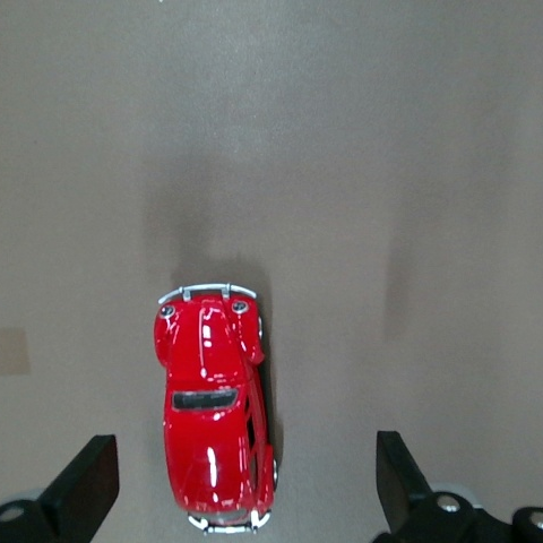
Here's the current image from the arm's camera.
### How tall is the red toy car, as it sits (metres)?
0.037 m

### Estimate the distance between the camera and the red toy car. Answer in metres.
0.171 m

